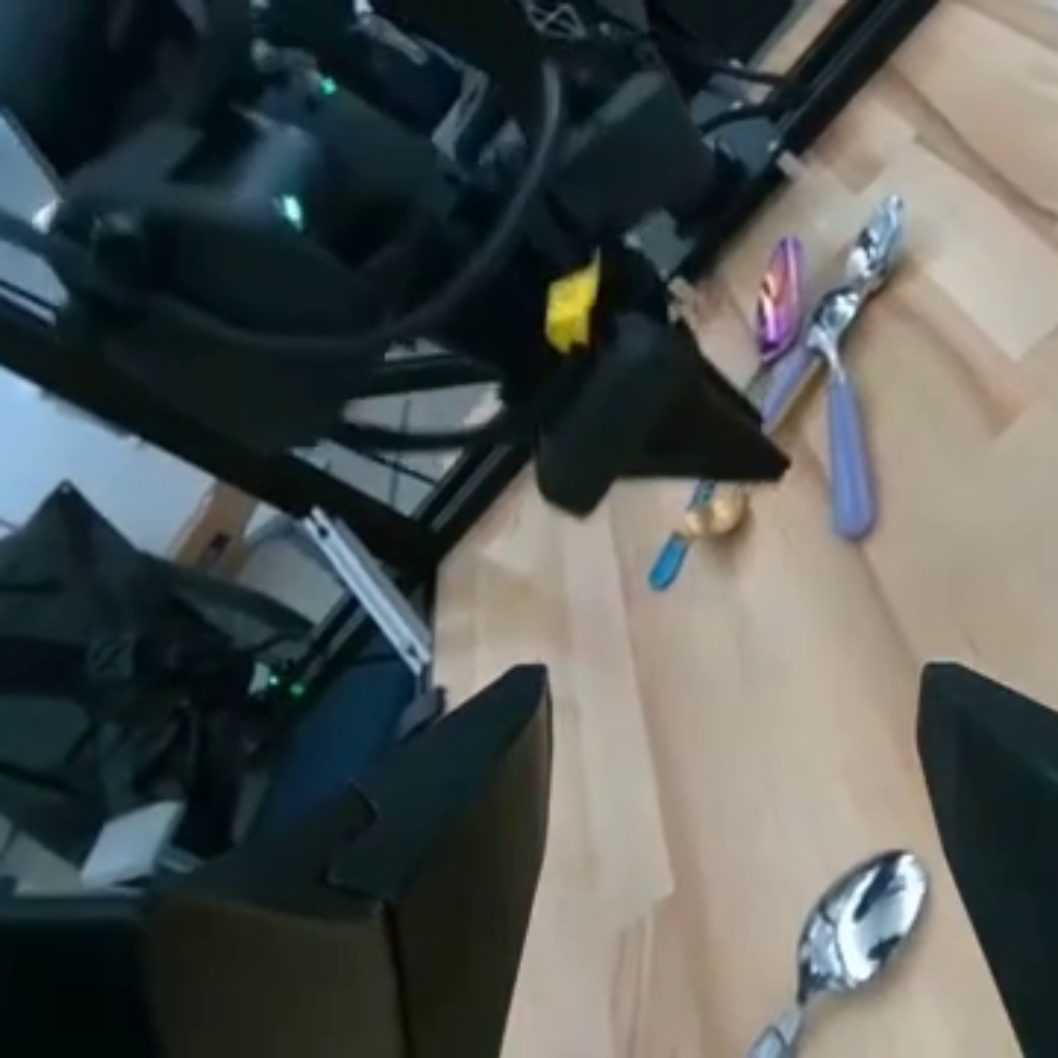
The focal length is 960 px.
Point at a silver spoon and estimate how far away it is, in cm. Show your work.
Location: (865, 915)
Opposite edges: (802, 935), (869, 983)
Size in pixels = √((869 - 802)² + (983 - 935)²) = 82 px
Actual size ≈ 2.7 cm
Distance = focal length · actual size / size in pixels = 960 · 2.7 / 82 = 31.6 cm
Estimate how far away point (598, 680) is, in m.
0.513
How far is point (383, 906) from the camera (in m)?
0.056
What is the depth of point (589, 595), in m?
0.566
